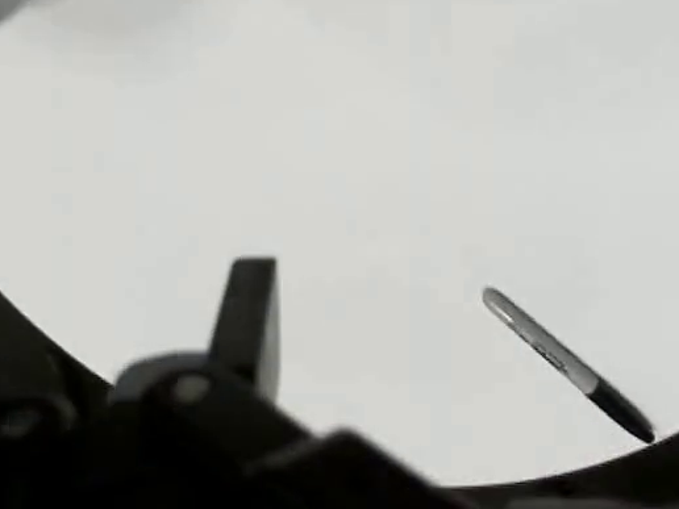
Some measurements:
Find a pen and give the pixel. (566, 364)
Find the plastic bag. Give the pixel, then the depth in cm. not in view
